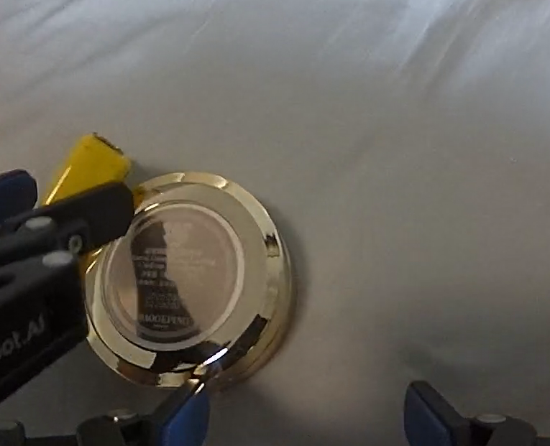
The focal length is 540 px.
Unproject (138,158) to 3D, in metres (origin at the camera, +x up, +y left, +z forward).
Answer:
(0.030, 0.063, 0.244)

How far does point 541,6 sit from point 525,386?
0.610ft

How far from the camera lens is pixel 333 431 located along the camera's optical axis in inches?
7.28

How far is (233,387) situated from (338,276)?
0.058 metres

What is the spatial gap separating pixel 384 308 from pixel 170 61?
16.1 cm

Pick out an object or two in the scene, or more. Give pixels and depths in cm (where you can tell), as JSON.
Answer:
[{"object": "round gold tin", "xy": [191, 279], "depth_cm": 17.0}, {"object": "yellow block", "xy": [90, 172]}]

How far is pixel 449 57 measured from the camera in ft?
0.764

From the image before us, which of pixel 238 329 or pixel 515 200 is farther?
pixel 515 200

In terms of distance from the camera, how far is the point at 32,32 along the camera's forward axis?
0.297 meters

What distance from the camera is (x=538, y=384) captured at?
17.6 cm

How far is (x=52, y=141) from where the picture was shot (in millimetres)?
259

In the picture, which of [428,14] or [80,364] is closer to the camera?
[80,364]

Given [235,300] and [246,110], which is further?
[246,110]

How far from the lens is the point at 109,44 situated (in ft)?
0.906

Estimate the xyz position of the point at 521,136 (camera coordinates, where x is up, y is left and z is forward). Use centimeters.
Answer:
(3.8, -10.4, 21.2)

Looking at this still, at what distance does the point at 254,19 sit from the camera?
262mm

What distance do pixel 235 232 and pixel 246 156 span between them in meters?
0.068

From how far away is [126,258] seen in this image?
6.95 inches
